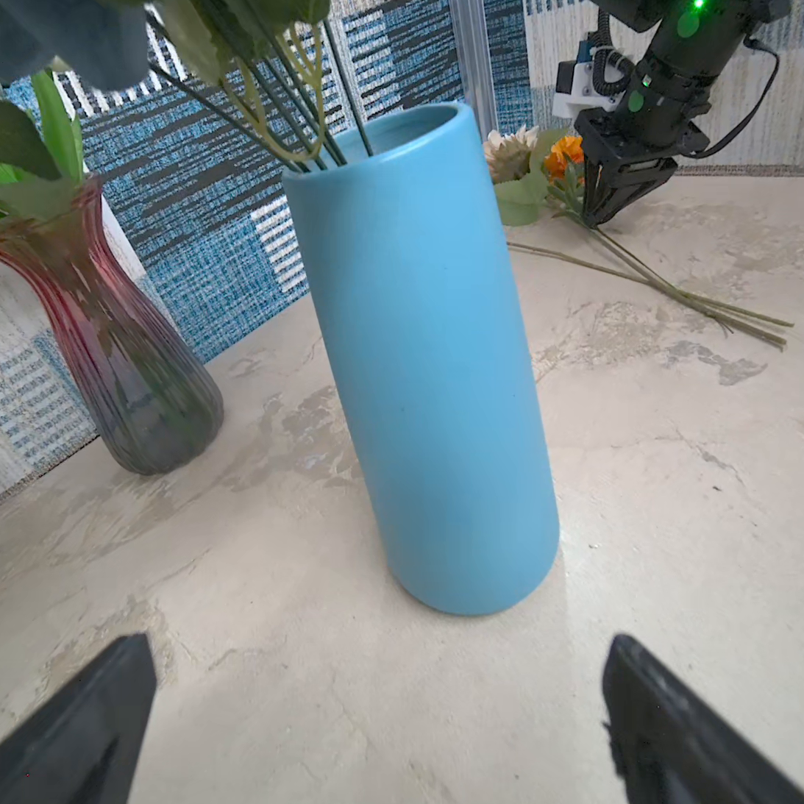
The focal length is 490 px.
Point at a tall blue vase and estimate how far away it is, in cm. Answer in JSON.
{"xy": [402, 245], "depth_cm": 16.1}
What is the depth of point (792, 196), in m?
0.48
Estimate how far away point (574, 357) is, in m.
0.40
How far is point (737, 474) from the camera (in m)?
0.28
